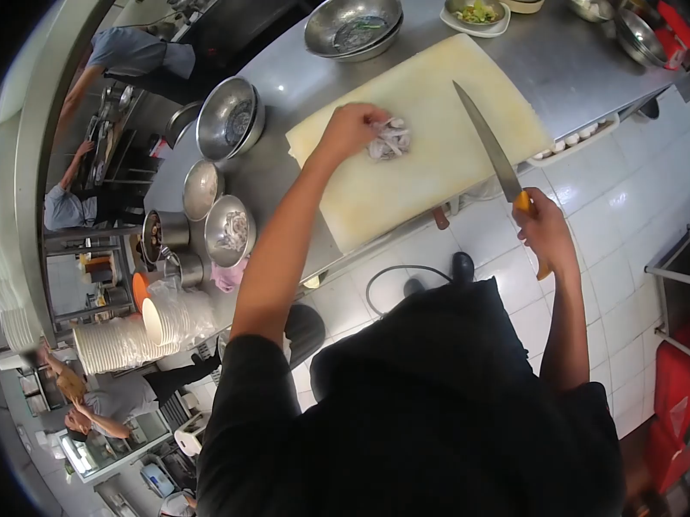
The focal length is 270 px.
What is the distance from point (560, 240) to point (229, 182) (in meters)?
0.75

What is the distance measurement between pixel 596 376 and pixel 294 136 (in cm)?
163.2

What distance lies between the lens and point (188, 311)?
0.61m

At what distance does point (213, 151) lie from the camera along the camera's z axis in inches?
24.01

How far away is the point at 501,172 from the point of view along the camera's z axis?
0.36m

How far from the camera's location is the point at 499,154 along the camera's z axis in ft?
1.13

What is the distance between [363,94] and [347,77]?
10.2cm

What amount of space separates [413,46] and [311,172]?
436 mm

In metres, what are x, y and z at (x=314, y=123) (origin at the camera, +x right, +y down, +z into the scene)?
(-0.069, -0.283, 0.503)

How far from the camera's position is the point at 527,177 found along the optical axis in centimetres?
100.4

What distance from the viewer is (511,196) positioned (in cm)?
35.3

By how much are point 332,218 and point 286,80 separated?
0.42 meters

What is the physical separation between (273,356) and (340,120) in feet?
1.07

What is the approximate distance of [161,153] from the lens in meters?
1.70

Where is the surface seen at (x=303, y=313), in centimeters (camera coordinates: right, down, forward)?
(-24.4, 32.3, 151.7)

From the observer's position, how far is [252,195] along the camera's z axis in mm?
667

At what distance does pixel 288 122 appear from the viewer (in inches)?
22.82

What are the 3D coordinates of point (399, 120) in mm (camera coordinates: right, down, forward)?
(95, -251, 426)
